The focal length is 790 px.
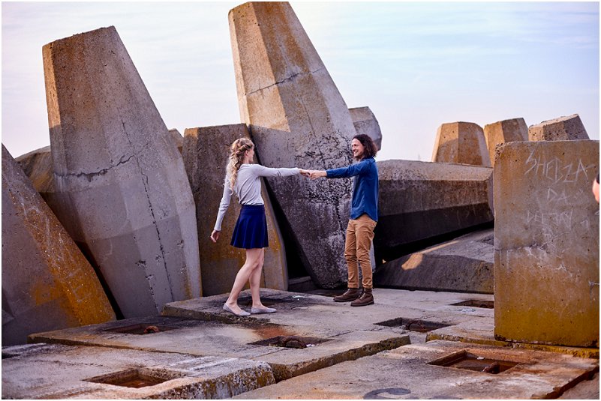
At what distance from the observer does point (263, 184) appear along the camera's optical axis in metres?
9.12

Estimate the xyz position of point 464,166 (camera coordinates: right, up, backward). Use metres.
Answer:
(2.24, 0.47, -10.76)

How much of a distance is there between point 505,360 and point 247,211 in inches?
106

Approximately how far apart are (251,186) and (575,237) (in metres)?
2.78

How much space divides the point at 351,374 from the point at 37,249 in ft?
10.9

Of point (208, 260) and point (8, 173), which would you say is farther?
point (208, 260)

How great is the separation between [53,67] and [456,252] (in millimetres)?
4741

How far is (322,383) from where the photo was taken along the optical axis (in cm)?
421

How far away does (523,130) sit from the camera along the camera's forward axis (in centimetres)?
1633

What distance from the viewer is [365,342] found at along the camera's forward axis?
5.26 meters

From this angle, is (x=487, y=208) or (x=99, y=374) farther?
(x=487, y=208)

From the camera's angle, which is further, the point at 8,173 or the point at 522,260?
the point at 8,173

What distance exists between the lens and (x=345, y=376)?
434cm

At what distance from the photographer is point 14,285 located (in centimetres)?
636

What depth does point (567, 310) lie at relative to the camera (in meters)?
4.76

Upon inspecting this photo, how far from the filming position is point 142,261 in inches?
294

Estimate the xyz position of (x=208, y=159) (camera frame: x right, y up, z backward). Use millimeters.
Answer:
(-1009, 455, -8656)

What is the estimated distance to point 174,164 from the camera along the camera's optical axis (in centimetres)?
789

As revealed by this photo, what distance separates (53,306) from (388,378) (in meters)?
3.48

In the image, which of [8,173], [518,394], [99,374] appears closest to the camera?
[518,394]

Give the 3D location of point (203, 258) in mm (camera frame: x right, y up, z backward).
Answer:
(-1049, -634, -8516)

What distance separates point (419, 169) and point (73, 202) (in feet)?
15.6

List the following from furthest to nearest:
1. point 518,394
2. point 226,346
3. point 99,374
point 226,346 > point 99,374 > point 518,394
